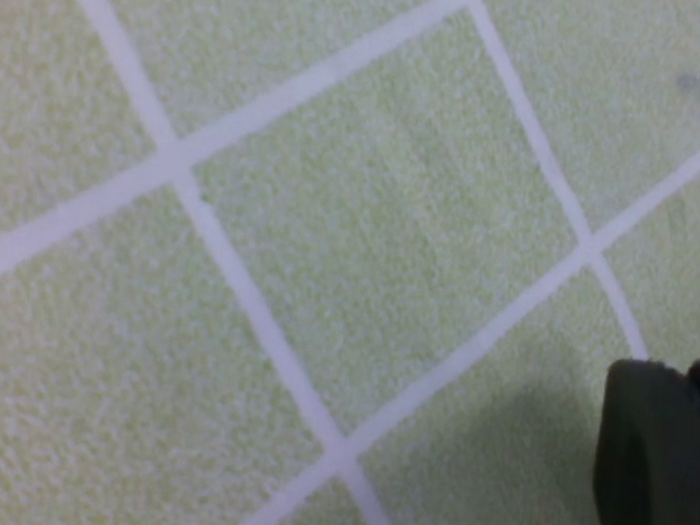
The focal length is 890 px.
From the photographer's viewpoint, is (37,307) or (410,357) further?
(410,357)

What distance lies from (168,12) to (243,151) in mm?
17

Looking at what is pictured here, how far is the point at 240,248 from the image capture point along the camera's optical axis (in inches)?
3.95

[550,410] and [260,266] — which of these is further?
[550,410]

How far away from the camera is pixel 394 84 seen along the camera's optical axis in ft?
0.363

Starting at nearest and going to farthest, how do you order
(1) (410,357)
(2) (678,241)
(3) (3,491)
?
(3) (3,491)
(1) (410,357)
(2) (678,241)

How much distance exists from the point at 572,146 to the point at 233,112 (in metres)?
0.050

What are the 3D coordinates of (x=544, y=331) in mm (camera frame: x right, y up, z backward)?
(26, -9, -121)

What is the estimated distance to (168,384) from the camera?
96mm

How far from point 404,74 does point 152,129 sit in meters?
0.033

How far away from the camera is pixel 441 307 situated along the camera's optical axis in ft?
0.371

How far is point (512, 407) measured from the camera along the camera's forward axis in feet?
0.388

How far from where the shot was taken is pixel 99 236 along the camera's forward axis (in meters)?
0.093

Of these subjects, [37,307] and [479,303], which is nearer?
[37,307]

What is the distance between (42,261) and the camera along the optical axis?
9.0cm

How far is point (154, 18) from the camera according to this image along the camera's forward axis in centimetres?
9.6

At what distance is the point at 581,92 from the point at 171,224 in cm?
6.3

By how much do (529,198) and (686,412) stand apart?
0.119 ft

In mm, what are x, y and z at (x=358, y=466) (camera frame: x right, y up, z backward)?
(1, -24, -107)

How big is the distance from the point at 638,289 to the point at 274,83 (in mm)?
62

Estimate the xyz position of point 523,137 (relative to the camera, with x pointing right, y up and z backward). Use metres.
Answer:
(0.023, 0.017, -0.121)

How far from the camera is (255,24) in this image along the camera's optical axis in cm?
10.2

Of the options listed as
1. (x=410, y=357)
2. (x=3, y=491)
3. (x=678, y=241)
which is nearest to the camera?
(x=3, y=491)
